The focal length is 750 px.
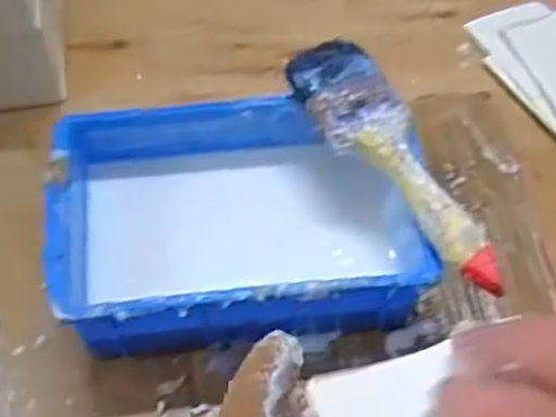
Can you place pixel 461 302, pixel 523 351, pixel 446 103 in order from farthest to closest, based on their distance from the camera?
pixel 446 103 > pixel 461 302 > pixel 523 351

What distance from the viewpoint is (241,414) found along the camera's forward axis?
10.17 inches

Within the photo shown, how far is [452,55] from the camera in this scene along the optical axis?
1.867 feet

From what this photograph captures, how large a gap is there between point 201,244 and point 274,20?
236 millimetres

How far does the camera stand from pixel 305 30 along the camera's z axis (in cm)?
58.9

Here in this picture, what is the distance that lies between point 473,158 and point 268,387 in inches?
11.52

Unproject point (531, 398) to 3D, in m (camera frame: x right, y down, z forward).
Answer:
(0.077, 0.058, 0.226)

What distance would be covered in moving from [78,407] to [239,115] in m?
0.190

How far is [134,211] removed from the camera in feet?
1.397

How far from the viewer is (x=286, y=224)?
440 millimetres

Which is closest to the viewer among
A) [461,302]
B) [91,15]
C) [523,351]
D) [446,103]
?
[523,351]

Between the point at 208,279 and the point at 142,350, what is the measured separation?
0.056 m

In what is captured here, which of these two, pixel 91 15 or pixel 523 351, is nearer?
pixel 523 351

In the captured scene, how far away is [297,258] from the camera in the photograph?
43.5 cm

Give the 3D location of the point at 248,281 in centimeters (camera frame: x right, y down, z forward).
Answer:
(-1.7, 4.3, 43.0)

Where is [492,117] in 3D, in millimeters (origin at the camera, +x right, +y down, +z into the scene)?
(147, -61, 525)

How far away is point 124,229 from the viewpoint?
1.386 ft

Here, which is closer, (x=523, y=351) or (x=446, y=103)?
(x=523, y=351)

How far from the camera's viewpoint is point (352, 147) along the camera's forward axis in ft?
1.363

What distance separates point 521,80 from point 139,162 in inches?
10.98

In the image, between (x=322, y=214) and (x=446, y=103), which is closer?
(x=322, y=214)

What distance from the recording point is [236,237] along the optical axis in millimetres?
436

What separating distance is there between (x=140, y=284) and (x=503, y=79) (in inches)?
11.80
